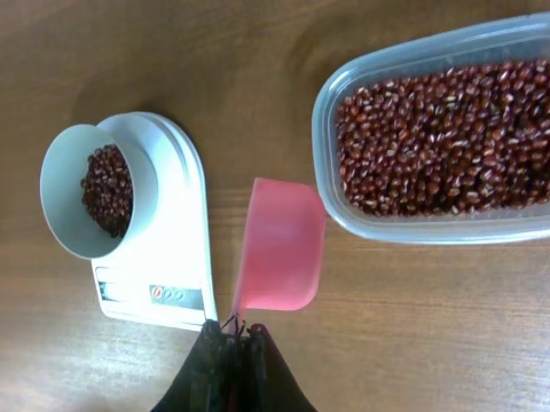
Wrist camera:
Point (394, 79) is it farther from camera than point (215, 279)? Answer yes or no.

no

Give me the range from the camera to point (50, 310).

477 millimeters

Depth estimate for point (116, 110), please.

403 millimeters

